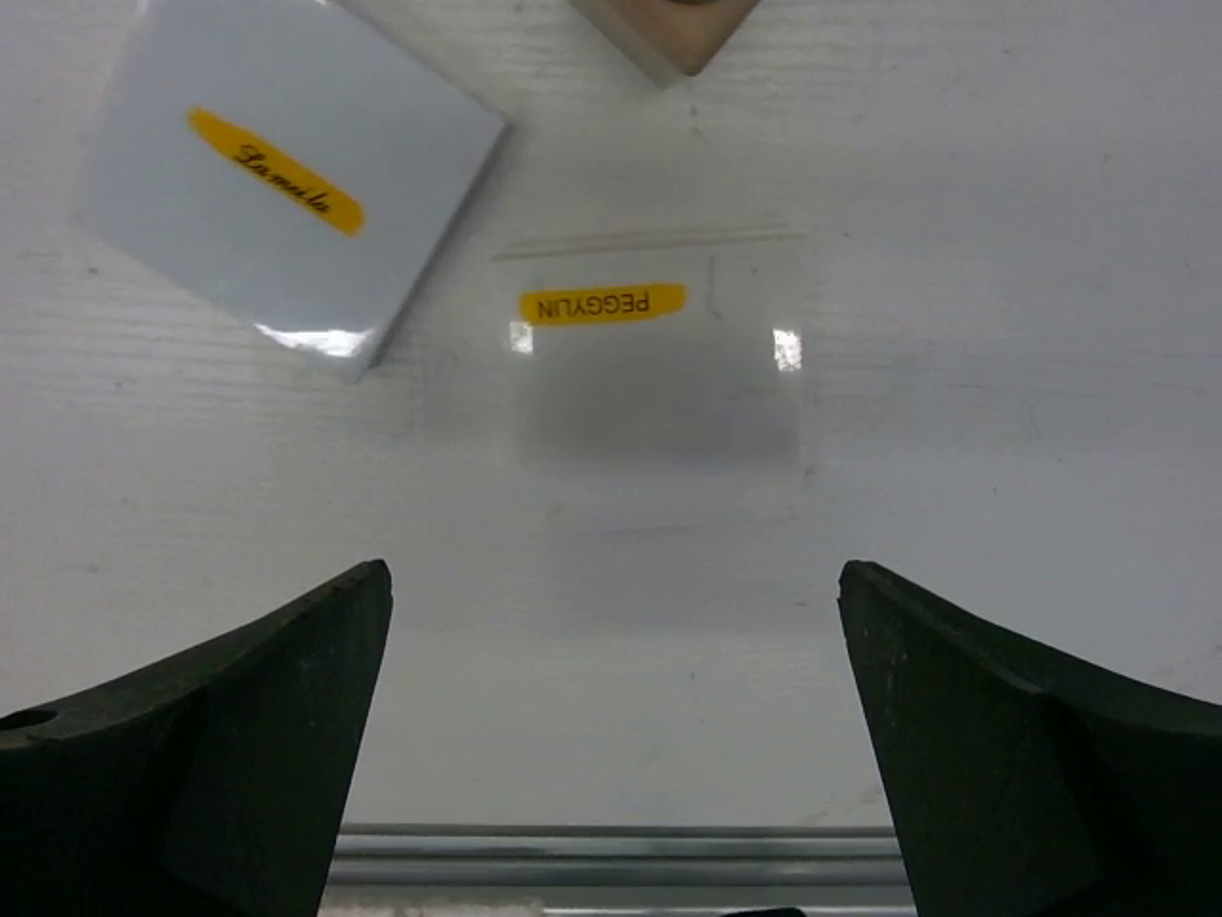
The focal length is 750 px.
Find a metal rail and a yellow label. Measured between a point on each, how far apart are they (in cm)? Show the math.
Metal rail: pixel (611, 835), depth ≈ 27.9 cm
Yellow label: pixel (287, 182), depth ≈ 17.3 cm
Offset across the image ≈ 21.7 cm
Depth offset = 27.9 - 17.3 = 10.6 cm
Total distance = √(offset across the image² + depth offset²) = √(21.7² + 10.6²) = 24.2 cm
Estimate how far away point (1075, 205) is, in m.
0.186
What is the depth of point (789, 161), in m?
0.180
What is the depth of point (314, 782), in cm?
11.3
